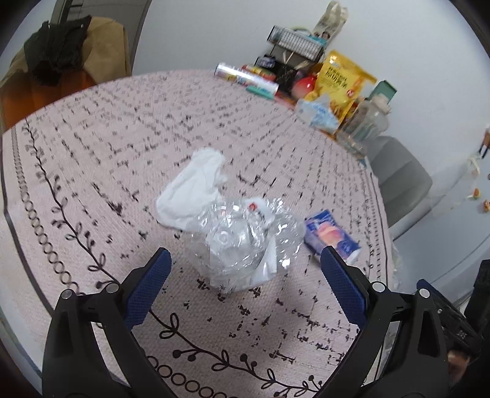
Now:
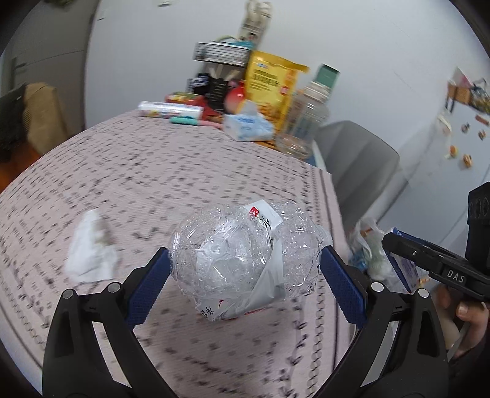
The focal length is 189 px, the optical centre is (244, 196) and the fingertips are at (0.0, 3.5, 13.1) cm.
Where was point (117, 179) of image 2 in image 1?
[208, 122]
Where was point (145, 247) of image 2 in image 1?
[250, 191]
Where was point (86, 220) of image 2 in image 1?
[207, 155]
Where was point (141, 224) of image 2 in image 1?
[244, 170]
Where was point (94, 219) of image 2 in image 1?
[220, 156]
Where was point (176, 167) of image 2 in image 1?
[263, 130]
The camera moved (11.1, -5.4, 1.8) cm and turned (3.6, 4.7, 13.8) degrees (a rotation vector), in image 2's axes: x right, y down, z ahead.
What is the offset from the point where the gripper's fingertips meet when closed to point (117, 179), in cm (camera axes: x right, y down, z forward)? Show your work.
In image 1: (208, 122)
Lens distortion: too large to triangulate
Depth ≈ 27.1 cm
Right of the camera ≈ -22.0 cm
Down from the camera ≈ -2.9 cm
From the fingertips = (right, down, depth) - fingertips = (-22.0, -2.9, 27.1) - (0.0, 3.5, 13.1) = (-22.0, -6.4, 14.0) cm
Between the fingers? no
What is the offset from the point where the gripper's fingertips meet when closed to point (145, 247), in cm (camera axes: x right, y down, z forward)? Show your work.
In image 1: (250, 191)
Lens distortion: too large to triangulate
Depth ≈ 20.4 cm
Right of the camera ≈ -12.2 cm
Down from the camera ≈ 6.3 cm
From the fingertips = (right, down, depth) - fingertips = (-12.2, 6.3, 20.4) - (0.0, 3.5, 13.1) = (-12.2, 2.8, 7.3) cm
Between the fingers? no
